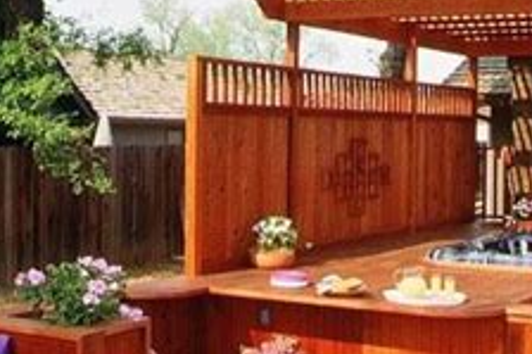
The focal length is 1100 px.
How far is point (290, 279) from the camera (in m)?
7.918
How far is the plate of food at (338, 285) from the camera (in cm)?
757.0
